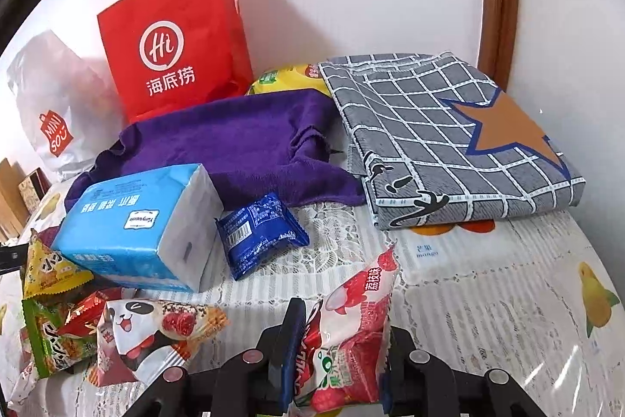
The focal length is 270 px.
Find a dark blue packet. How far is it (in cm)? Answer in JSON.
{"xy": [264, 226], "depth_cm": 17.8}
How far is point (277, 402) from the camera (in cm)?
6.4
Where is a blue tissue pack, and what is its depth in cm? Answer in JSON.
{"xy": [140, 230], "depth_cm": 13.2}
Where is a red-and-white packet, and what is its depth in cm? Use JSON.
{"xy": [343, 349], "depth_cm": 7.8}
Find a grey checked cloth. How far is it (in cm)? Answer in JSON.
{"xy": [410, 140], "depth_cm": 23.0}
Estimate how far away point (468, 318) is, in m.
0.149
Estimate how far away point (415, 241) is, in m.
0.192
